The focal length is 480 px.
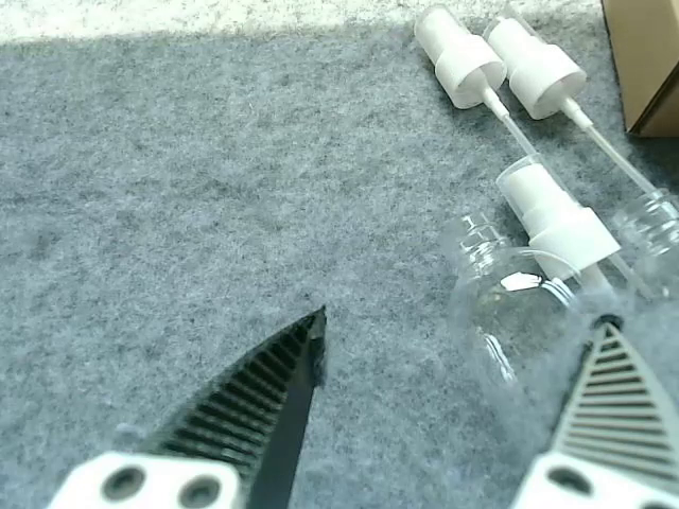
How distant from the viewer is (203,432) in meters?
0.091
